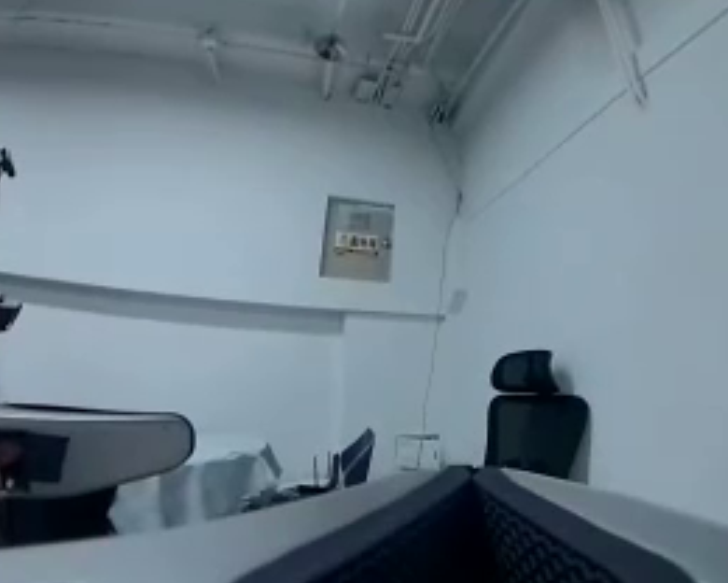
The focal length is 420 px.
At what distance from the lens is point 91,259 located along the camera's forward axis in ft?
7.96

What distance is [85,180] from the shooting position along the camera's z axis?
97.22 inches

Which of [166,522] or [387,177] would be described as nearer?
[166,522]

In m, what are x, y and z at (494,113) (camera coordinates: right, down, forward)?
(0.732, -1.056, 2.284)

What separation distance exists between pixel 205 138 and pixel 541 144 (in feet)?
6.61

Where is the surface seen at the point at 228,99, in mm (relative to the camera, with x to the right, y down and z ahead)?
(-920, -1218, 2652)

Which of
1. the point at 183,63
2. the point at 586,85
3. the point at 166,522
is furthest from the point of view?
the point at 183,63

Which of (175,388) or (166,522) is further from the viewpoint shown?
(175,388)

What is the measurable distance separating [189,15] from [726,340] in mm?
3022

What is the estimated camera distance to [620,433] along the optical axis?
117.6 centimetres

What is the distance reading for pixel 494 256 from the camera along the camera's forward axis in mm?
2164

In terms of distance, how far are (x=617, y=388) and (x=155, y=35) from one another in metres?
3.15

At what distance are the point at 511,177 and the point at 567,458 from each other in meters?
1.39

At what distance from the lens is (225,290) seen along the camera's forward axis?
2505 mm

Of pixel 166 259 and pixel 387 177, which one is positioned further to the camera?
pixel 387 177

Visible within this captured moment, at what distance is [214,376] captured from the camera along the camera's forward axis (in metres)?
2.48

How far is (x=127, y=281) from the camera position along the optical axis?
8.006 feet

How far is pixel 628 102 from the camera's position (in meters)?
1.20

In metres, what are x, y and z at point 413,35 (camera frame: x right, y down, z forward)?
(0.222, -1.461, 2.186)

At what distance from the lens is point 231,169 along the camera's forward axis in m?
2.60

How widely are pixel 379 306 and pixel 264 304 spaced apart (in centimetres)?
67.4

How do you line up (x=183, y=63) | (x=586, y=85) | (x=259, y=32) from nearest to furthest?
(x=586, y=85) < (x=259, y=32) < (x=183, y=63)

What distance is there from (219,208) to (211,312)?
1.999 ft
